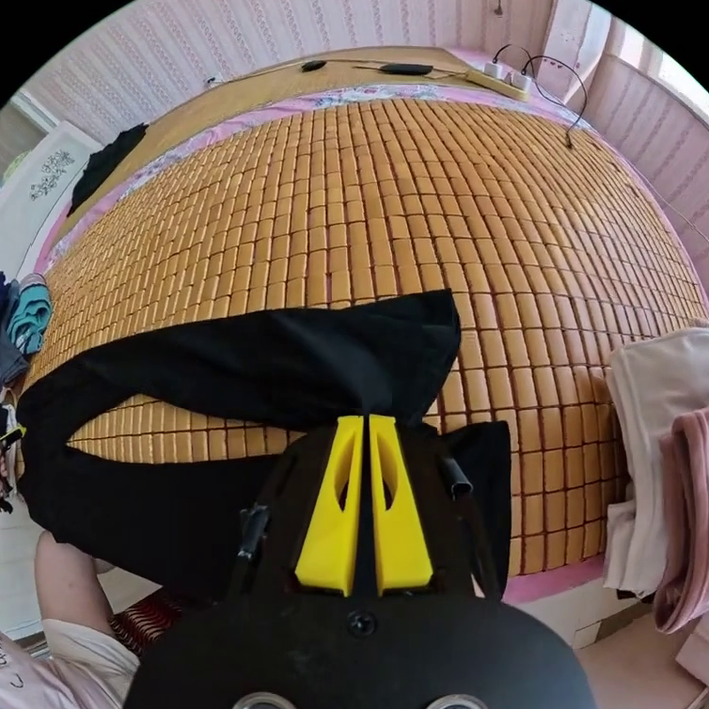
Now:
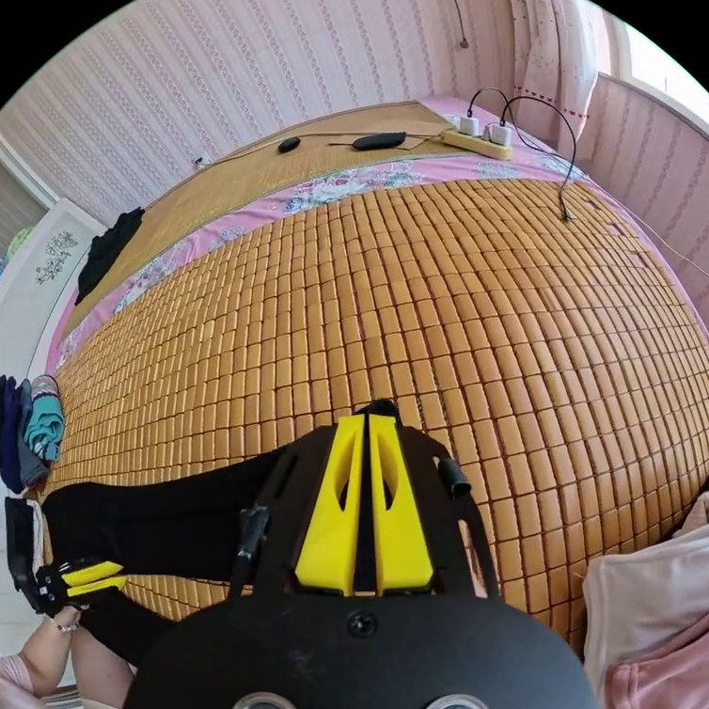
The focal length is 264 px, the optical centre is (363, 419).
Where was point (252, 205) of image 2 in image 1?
[279, 103]
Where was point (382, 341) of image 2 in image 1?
[413, 182]
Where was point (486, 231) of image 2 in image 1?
[501, 137]
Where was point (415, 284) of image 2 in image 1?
[441, 154]
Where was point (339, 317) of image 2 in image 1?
[373, 167]
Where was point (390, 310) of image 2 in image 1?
[420, 166]
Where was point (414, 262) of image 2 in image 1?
[440, 142]
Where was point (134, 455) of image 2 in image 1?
[135, 297]
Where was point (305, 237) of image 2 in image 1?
[337, 121]
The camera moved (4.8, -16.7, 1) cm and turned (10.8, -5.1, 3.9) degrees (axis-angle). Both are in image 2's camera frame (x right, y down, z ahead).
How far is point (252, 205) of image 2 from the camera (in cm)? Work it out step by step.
Match in image 1: (279, 103)
Lens distortion: too large to triangulate
Depth by eye ≈ 48.6 cm
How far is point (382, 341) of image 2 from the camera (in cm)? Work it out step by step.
Match in image 1: (413, 182)
Lens distortion: too large to triangulate
Depth by eye ≈ 29.3 cm
